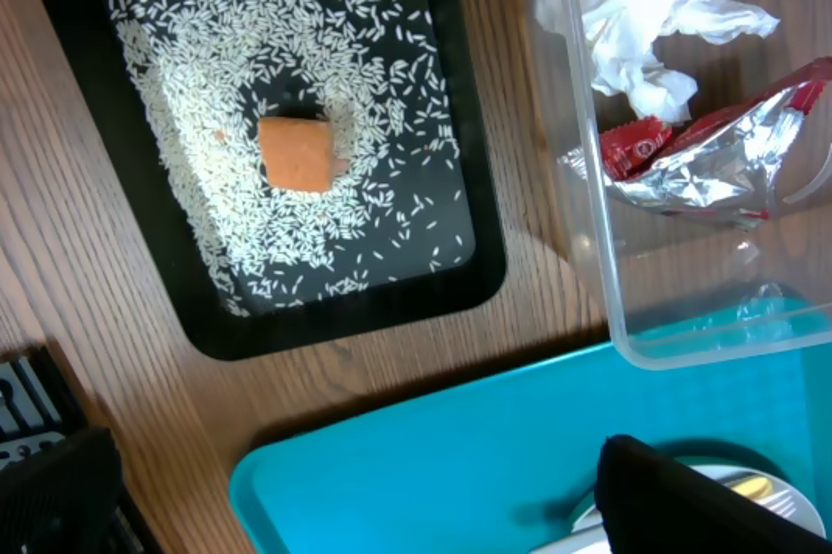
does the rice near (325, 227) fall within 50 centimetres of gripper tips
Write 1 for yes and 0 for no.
1
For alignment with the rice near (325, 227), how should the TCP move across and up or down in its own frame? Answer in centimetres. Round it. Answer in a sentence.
To center the rice near (325, 227) on the tool axis, the gripper moves 2 centimetres to the left and 4 centimetres down.
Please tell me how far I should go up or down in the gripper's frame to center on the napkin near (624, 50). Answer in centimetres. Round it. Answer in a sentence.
The up/down move of the end effector in its own frame that lines it up with the napkin near (624, 50) is 6 centimetres up.
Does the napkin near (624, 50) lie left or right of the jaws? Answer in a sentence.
The side of the gripper that the napkin near (624, 50) is on is the right.
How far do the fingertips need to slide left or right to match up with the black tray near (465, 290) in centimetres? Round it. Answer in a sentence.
To line the gripper up with the black tray near (465, 290), it needs to move 6 centimetres to the right.
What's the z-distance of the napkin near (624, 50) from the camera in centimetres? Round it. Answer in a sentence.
The distance from the camera to the napkin near (624, 50) comes out to 22 centimetres.
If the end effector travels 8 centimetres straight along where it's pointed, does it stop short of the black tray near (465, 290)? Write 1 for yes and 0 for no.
1
